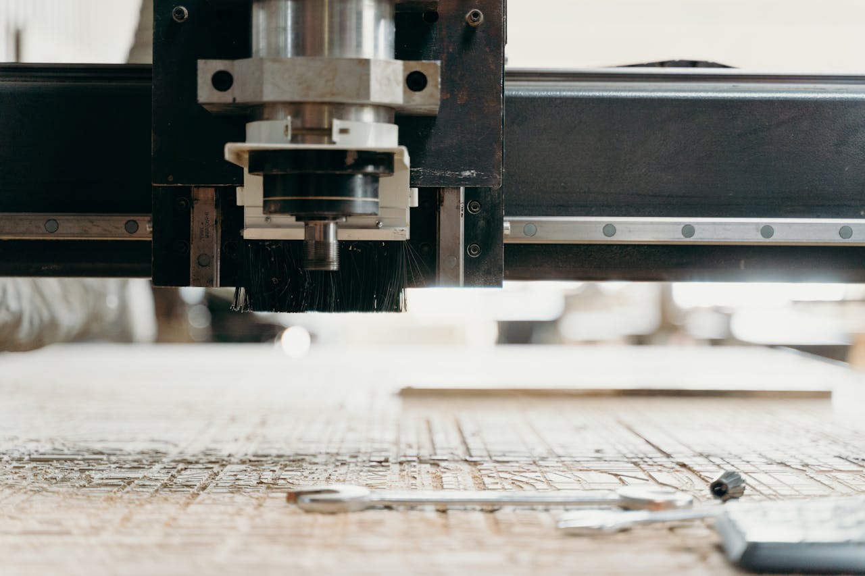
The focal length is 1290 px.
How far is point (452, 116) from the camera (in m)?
0.899
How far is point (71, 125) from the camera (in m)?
0.994
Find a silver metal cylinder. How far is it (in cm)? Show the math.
Pixel: (321, 246)
Edge pixels: (319, 221), (322, 270)
Size in pixels = √((322 - 319)² + (270 - 221)²) = 49 px
True size ≈ 3.4 cm
Distance = focal length × true size / size in pixels = 1290 × 3.4 / 49 = 89.5 cm
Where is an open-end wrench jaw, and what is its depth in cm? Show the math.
Pixel: (331, 498)
Edge pixels: (286, 498), (371, 498)
Size in pixels = 371 - 286 = 85 px
True size ≈ 5.5 cm
Distance = focal length × true size / size in pixels = 1290 × 5.5 / 85 = 83.5 cm
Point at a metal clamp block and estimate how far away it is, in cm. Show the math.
Pixel: (319, 83)
Edge pixels: (198, 82), (438, 85)
Size in pixels = √((438 - 198)² + (85 - 82)²) = 240 px
True size ≈ 15.5 cm
Distance = focal length × true size / size in pixels = 1290 × 15.5 / 240 = 83.3 cm
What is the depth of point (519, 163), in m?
1.008
